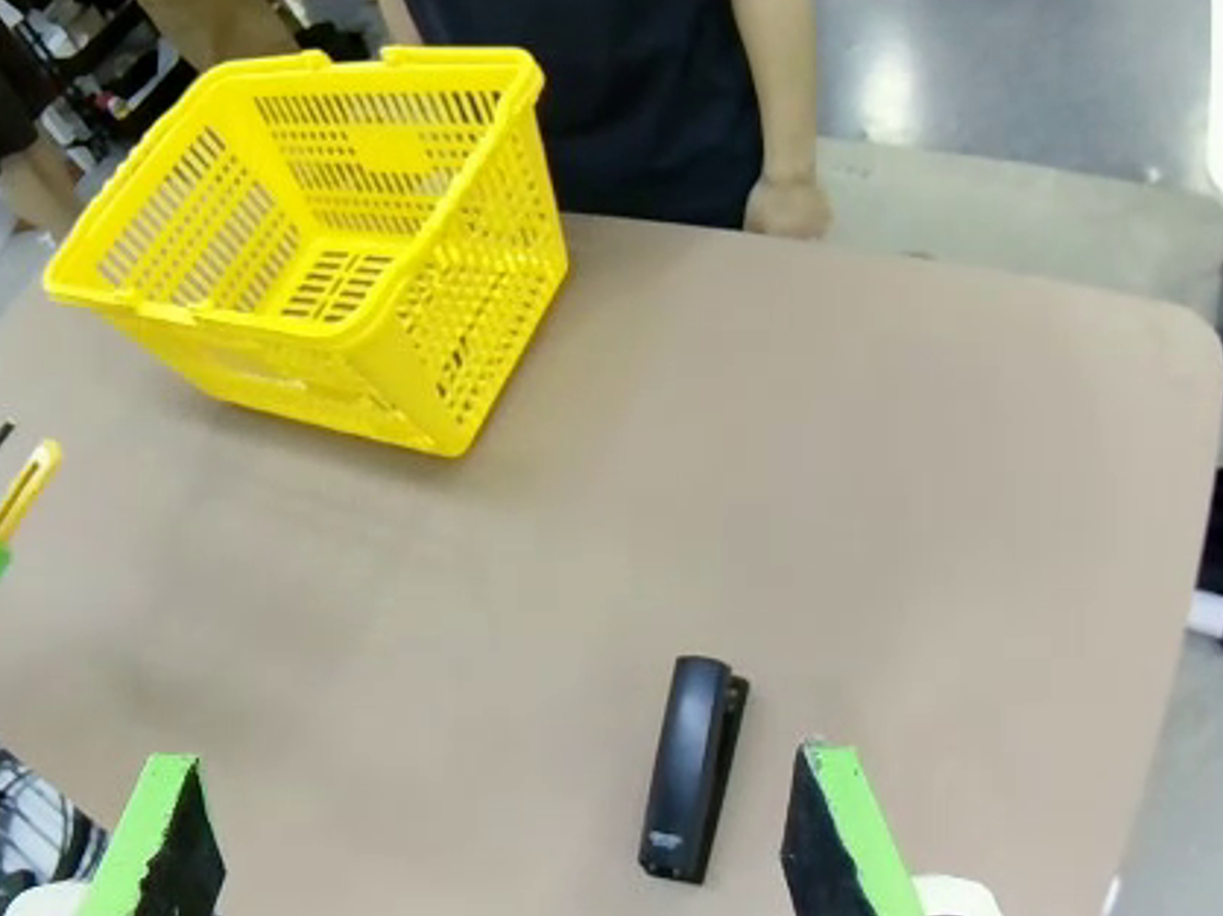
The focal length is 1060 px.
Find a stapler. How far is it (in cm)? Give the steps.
Position in the image: (691, 765)
Opposite edges: (667, 879), (715, 659)
Size in pixels = sqrt((715 - 667)^2 + (879 - 659)^2) = 225 px
True size: about 11.8 cm
Distance = focal length * true size / size in pixels = 1060 * 11.8 / 225 = 55.6 cm
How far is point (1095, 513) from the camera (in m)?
0.55
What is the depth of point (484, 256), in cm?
68.9
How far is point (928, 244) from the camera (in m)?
1.86
